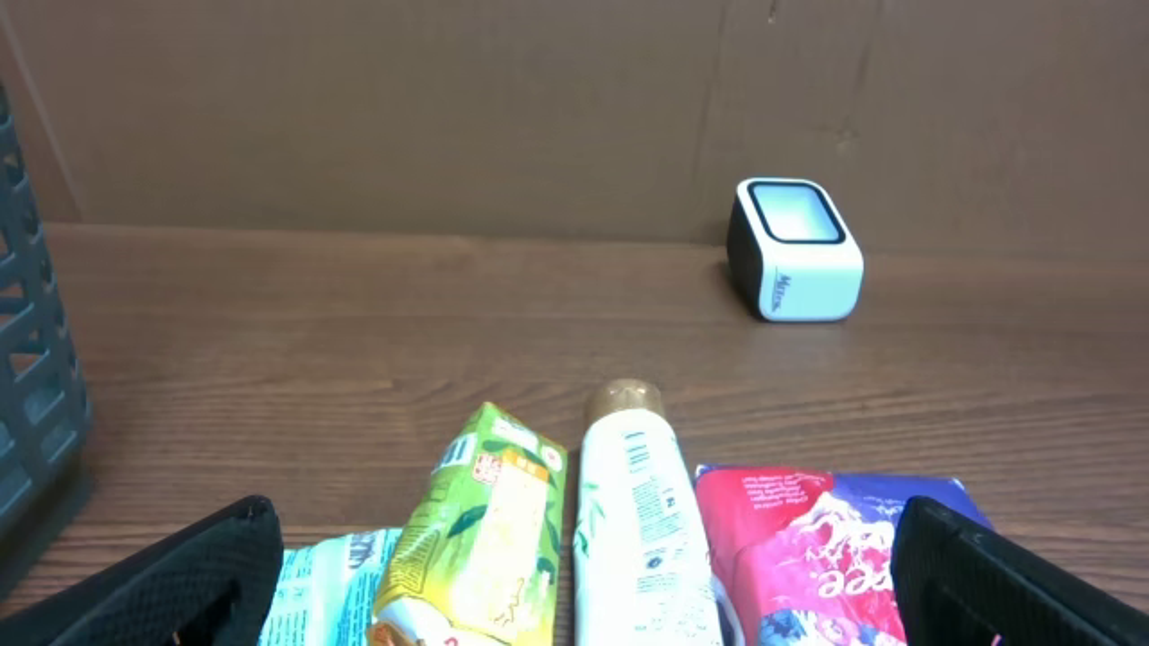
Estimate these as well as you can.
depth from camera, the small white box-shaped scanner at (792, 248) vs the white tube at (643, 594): farther
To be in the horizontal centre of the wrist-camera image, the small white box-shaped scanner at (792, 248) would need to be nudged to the left.
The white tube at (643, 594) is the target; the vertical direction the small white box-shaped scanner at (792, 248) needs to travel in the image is down.
